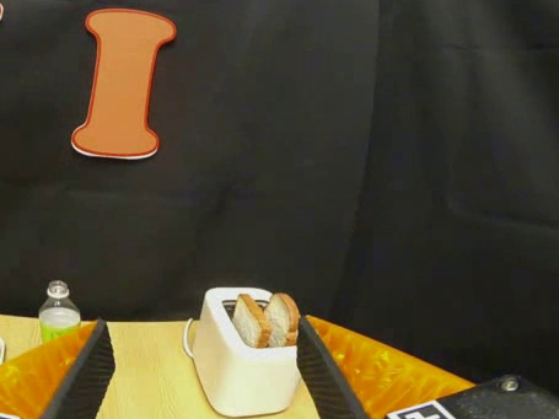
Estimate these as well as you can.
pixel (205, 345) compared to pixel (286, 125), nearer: pixel (205, 345)
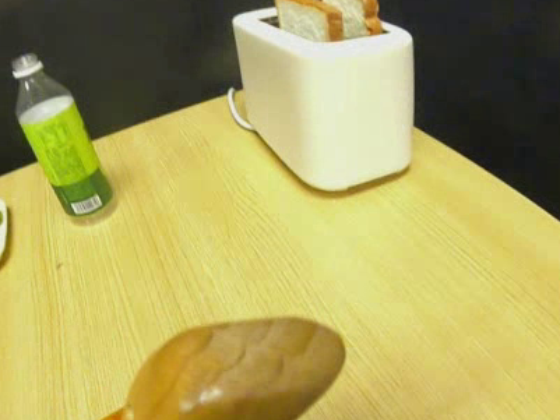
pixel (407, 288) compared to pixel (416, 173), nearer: pixel (407, 288)
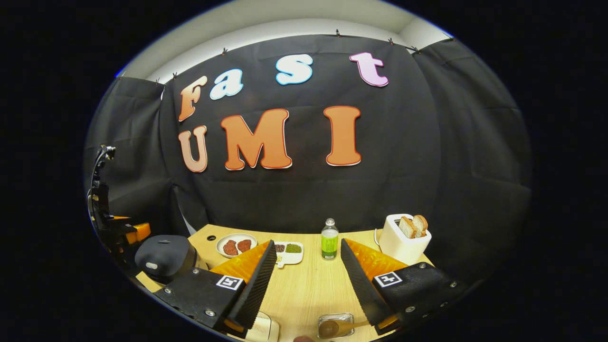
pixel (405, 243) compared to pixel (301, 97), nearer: pixel (405, 243)
